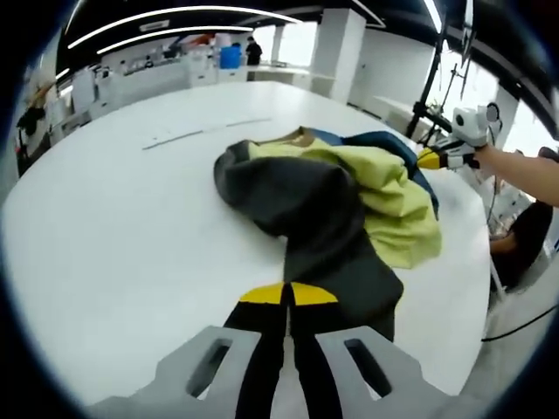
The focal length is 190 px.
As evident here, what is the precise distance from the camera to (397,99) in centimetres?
319.9

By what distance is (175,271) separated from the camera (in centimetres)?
13.4

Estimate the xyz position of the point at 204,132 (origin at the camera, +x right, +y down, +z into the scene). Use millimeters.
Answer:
(-158, -144, 312)

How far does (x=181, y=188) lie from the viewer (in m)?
0.200

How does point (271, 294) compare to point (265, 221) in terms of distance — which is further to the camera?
point (265, 221)

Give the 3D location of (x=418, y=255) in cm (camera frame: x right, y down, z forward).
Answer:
(15.2, 5.6, 16.9)

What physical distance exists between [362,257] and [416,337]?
10.3 centimetres

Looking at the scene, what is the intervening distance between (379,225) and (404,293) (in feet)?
0.254

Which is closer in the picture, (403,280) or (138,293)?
(138,293)

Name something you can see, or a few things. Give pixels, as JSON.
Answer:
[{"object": "garment", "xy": [336, 205]}, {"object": "big round table", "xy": [113, 228]}]

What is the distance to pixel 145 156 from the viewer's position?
238 millimetres

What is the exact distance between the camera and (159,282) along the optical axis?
0.124 metres

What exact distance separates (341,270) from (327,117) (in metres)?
0.459

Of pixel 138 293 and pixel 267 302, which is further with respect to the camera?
pixel 138 293

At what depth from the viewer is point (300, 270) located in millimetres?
139

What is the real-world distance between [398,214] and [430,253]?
0.084 m

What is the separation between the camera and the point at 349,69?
10.227 ft

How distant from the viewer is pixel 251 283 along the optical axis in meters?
0.138
